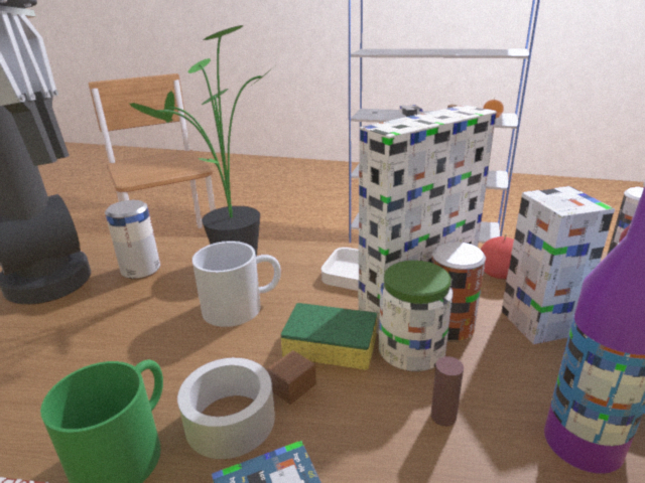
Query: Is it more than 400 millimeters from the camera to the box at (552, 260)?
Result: Yep.
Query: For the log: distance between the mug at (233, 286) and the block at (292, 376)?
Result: Roughly 173 millimeters in a straight line.
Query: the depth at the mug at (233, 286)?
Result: Around 663 millimeters.
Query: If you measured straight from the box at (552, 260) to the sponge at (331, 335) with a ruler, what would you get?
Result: It's about 286 millimeters.
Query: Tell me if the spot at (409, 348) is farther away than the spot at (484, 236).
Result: Nope.
